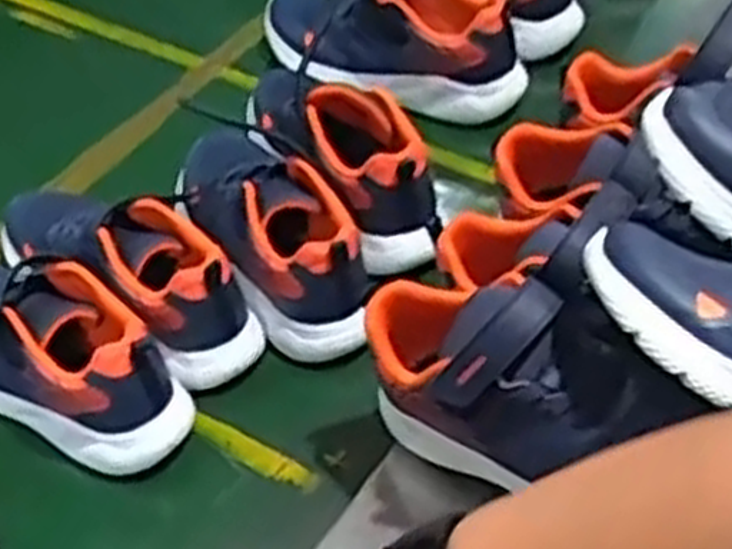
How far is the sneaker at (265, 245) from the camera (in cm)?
84.9
